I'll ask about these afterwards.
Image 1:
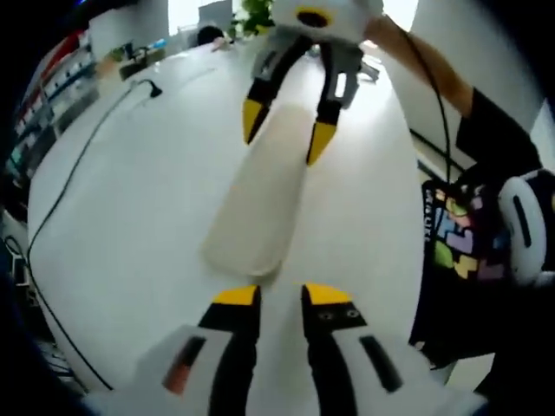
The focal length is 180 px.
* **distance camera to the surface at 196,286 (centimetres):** 13
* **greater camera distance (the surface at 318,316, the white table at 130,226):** white table at 130,226
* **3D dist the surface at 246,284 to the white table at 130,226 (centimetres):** 14
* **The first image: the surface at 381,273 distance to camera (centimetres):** 15
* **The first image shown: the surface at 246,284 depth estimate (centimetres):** 14
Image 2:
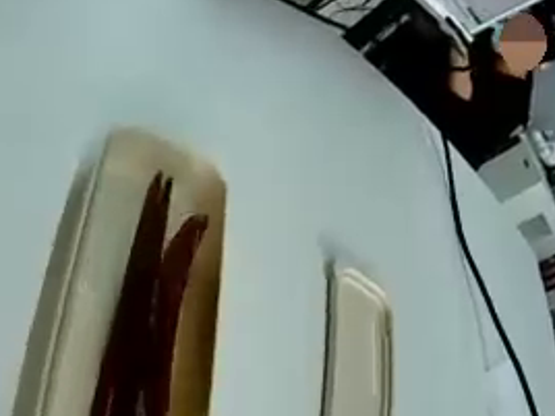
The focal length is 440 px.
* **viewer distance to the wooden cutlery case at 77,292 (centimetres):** 13
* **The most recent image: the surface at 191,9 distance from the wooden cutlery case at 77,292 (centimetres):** 22
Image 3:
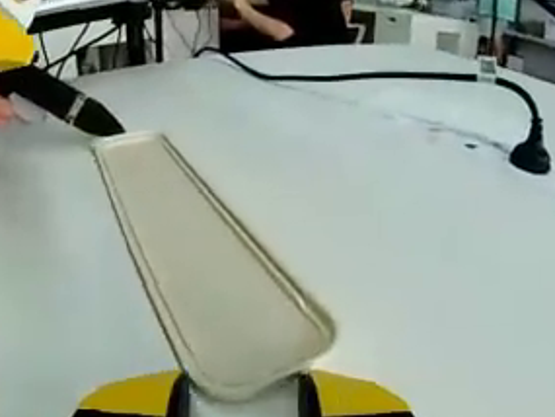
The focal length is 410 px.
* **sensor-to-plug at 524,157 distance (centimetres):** 28
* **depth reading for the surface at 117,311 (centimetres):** 15
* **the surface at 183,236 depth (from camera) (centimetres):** 20
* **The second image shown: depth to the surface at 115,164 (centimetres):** 17
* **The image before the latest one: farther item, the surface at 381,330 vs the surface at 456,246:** surface at 456,246
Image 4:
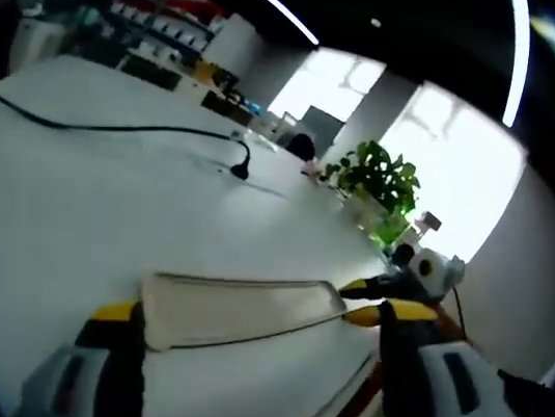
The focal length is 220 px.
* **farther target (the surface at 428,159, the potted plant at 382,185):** surface at 428,159
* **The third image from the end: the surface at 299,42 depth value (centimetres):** 38
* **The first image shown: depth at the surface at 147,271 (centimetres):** 13
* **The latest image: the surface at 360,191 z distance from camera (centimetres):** 82
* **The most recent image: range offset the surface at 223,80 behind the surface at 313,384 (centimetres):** 234
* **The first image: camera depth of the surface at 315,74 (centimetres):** 43
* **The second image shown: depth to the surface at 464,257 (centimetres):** 44
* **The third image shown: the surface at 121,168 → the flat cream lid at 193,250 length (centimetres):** 11
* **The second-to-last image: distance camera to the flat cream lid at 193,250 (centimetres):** 19
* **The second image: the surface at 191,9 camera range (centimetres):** 28
